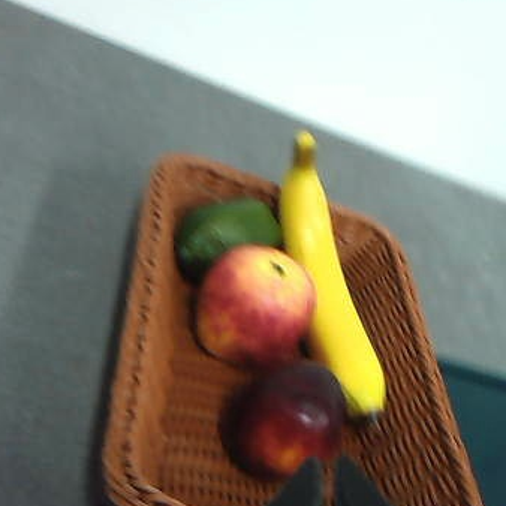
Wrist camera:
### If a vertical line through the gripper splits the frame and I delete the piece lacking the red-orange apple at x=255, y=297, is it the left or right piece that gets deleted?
Right

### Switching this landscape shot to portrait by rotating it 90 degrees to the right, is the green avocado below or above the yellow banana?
Above

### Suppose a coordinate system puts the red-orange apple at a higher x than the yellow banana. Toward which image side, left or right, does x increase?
Left

